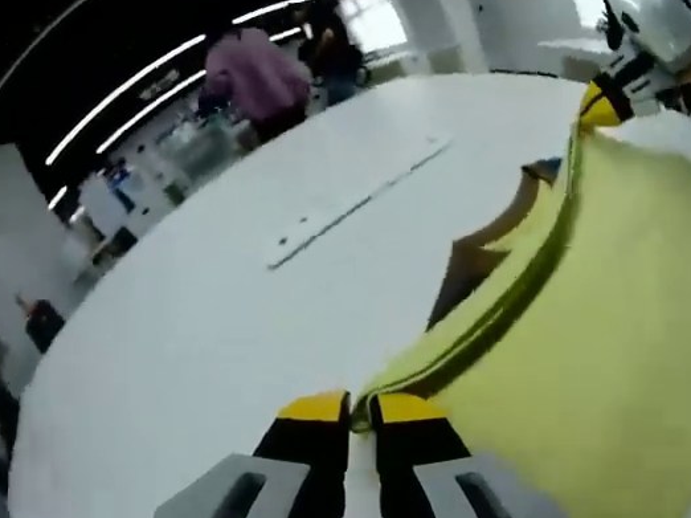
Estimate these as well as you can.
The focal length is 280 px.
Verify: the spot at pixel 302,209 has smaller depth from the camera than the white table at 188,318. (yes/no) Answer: no
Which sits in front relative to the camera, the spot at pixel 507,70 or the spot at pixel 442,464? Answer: the spot at pixel 442,464
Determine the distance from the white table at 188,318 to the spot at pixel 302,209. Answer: 176 mm
